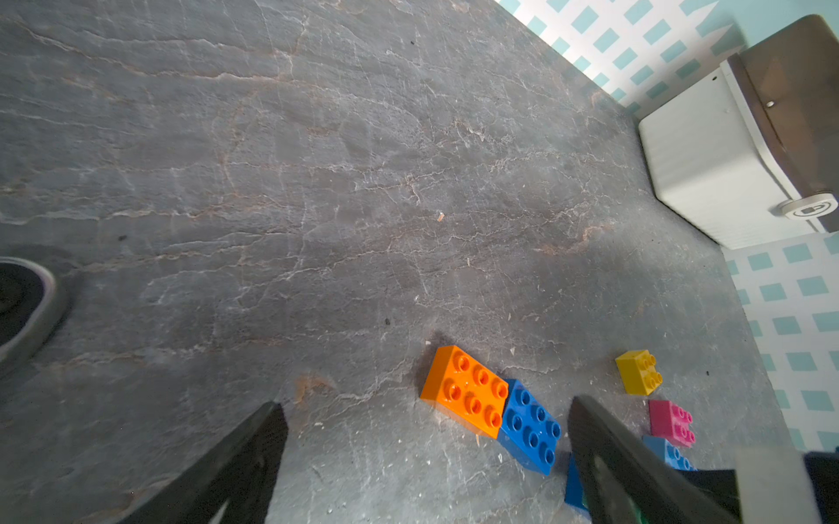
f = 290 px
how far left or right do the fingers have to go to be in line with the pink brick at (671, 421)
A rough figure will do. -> Right 239 mm.
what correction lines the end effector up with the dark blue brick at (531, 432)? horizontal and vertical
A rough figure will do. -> Right 68 mm; down 88 mm.
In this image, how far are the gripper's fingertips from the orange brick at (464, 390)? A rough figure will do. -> 84 mm.
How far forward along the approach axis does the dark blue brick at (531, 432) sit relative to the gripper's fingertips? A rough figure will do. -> 55 mm.
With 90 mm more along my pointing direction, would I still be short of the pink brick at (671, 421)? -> Yes.
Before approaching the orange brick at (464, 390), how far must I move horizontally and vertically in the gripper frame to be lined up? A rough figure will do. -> Right 24 mm; down 56 mm.
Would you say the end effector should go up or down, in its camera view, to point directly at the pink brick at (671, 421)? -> Down.
